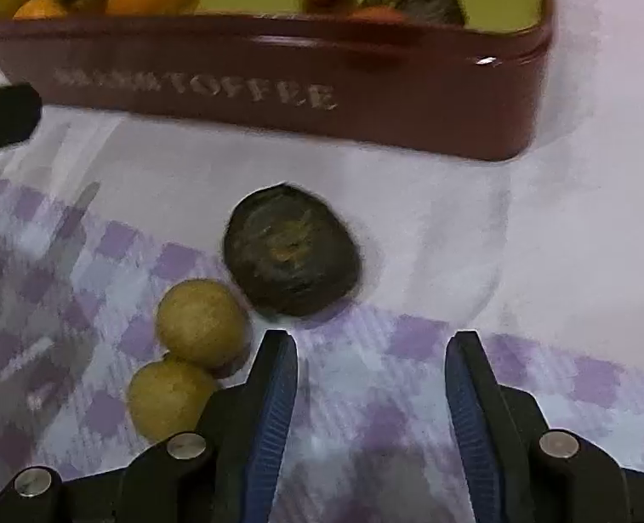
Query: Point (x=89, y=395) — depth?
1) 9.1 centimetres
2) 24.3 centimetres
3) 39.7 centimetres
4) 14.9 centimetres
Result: 4)
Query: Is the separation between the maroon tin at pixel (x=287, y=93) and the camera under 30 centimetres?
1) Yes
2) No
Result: 1)
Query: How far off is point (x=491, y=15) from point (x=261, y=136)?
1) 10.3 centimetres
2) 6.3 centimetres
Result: 1)
